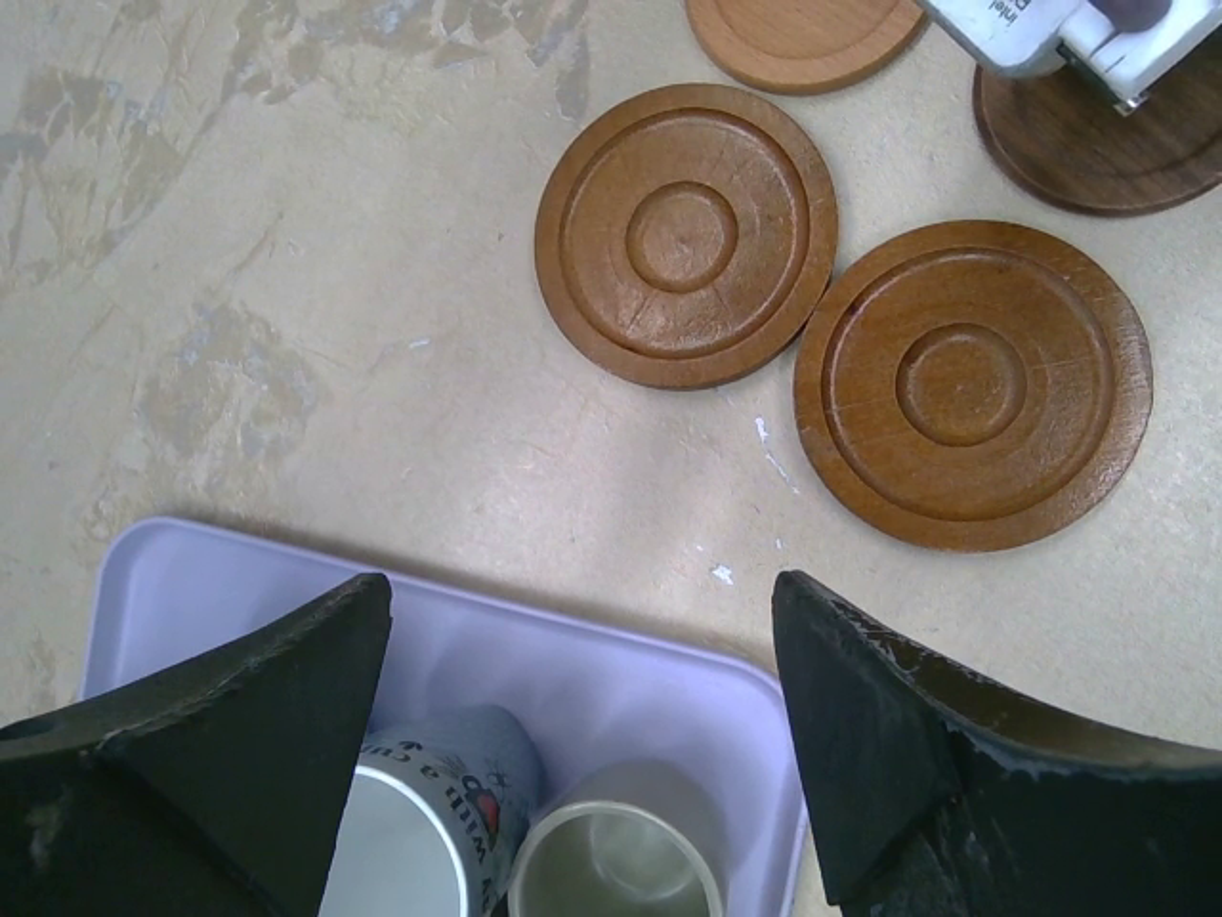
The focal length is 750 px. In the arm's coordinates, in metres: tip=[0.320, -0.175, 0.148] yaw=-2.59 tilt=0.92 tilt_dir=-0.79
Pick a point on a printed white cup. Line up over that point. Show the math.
Printed white cup: at (443, 797)
Spot straight below the gripper: (694, 552)
Error right in the picture ≈ -0.055 m
Error up in the picture ≈ -0.063 m
Picture right, in the arm's axes = (cos(yaw), sin(yaw)) = (cos(-2.59), sin(-2.59)) = (-0.852, -0.524)
Picture up, in the arm's axes = (-sin(yaw), cos(yaw)) = (0.524, -0.852)
Move = error right · picture right + error up · picture up = -0.055 · (-0.852, -0.524) + (-0.063) · (0.524, -0.852) = (0.014, 0.082) m
New position = tip + move = (0.320, -0.175) + (0.014, 0.082) = (0.334, -0.093) m
Length of the move = √(0.014² + 0.082²) = 0.083 m
Lined up before the move (within 0.02 m)? 0.083 ≥ 0.02, so no
